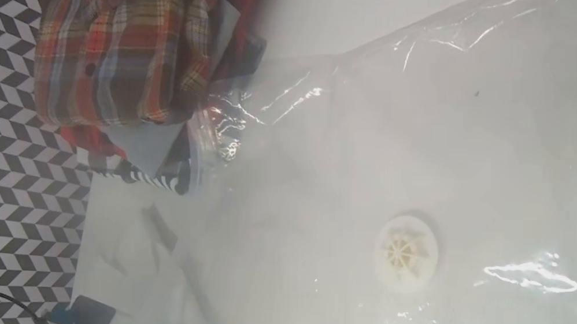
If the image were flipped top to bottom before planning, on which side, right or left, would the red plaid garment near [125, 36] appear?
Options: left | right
left
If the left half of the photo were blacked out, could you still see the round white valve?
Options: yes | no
yes
